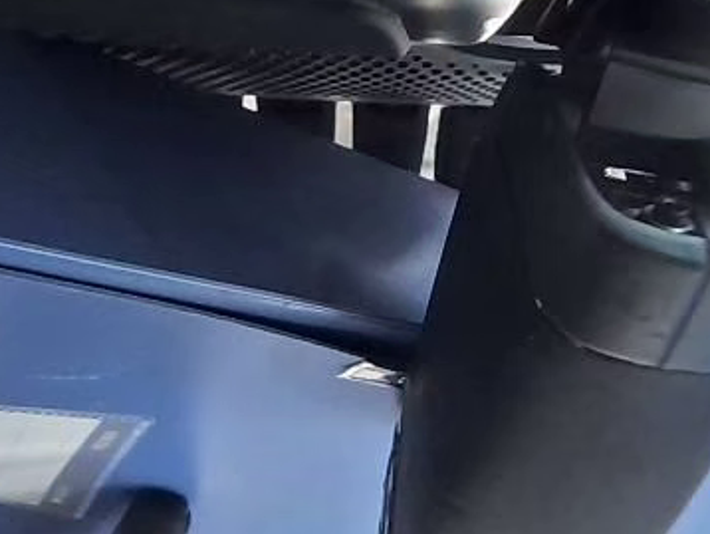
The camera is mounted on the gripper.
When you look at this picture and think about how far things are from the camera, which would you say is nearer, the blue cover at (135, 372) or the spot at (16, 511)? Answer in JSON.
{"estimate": "blue cover at (135, 372)"}
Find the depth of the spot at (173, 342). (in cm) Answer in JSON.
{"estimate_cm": 9.5}
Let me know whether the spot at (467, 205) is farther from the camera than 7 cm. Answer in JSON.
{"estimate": false}
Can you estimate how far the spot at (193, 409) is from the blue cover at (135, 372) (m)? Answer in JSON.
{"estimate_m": 0.013}
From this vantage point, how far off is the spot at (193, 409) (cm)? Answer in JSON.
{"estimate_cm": 10.7}
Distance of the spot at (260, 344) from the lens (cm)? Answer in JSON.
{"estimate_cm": 9.3}
